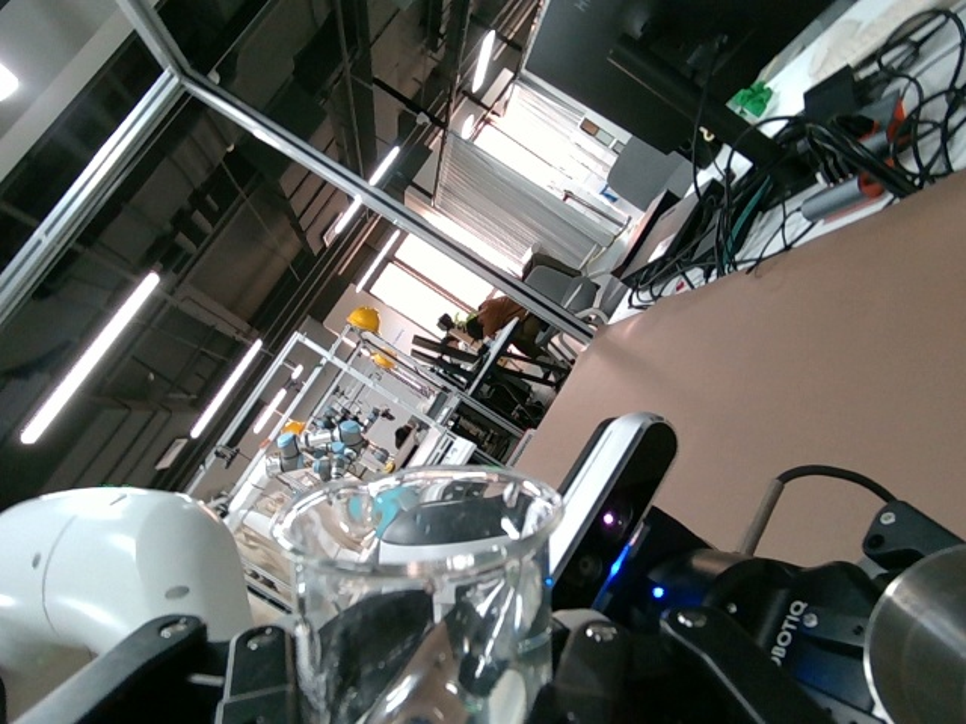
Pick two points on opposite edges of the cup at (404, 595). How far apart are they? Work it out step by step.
Real span ≈ 4.5 cm
Edge pixels: (295, 595), (548, 595)
Span in pixels = 548 - 295 = 253 px
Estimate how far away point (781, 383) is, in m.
0.560
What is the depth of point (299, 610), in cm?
10.2
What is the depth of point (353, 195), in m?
1.348
